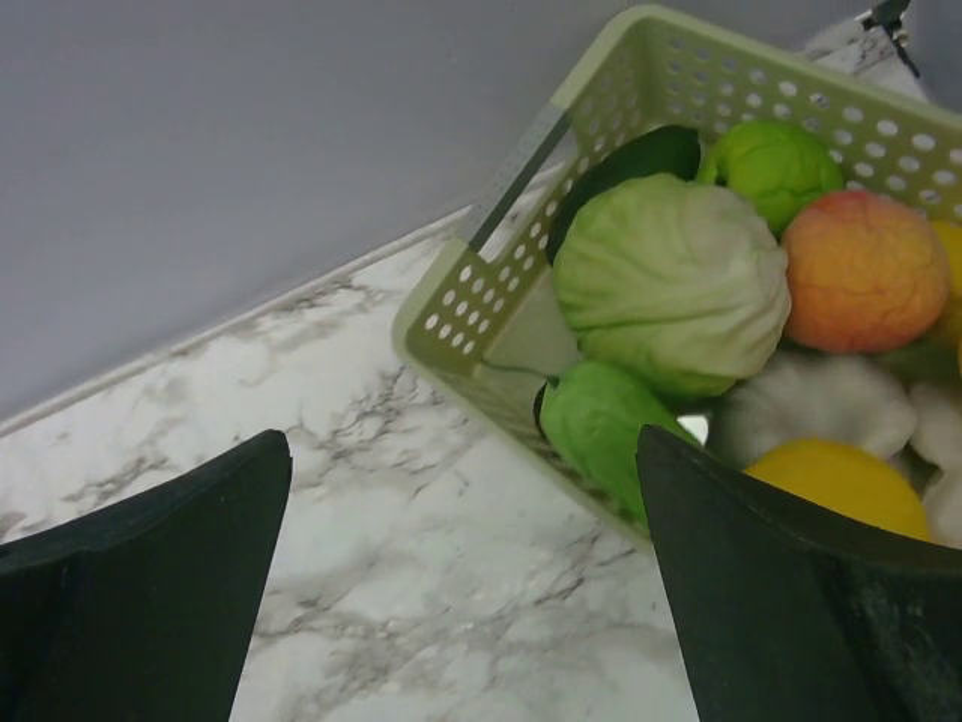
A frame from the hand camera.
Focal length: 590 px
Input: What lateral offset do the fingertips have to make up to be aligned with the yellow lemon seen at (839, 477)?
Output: right: 4.6 in
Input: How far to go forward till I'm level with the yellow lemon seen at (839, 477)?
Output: 0.3 in
